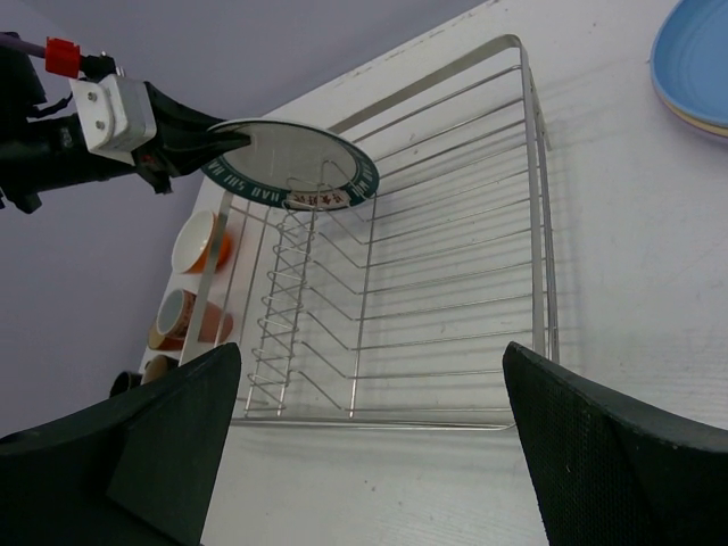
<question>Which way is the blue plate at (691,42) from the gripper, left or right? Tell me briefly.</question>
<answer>To reach the blue plate at (691,42), the hand has to go right.</answer>
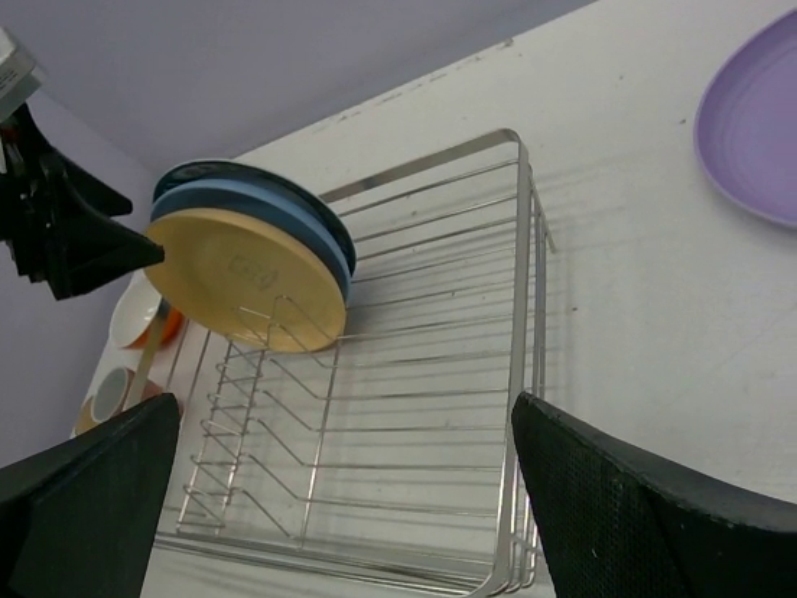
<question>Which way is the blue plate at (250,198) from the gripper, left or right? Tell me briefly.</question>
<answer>To reach the blue plate at (250,198), the hand has to go left.</answer>
